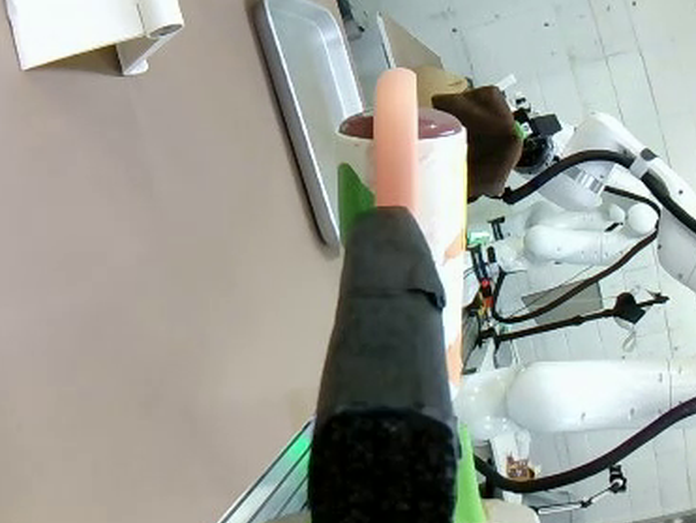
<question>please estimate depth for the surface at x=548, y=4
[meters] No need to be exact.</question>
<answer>3.68 m</answer>
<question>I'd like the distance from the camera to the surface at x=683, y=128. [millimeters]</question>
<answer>3556 mm</answer>
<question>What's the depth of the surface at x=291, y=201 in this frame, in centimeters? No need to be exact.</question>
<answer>79 cm</answer>
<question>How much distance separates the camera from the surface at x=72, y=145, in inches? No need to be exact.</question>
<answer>17 in</answer>
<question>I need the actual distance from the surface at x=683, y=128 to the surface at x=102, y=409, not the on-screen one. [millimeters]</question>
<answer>3885 mm</answer>
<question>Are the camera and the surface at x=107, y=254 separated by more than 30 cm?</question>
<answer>yes</answer>
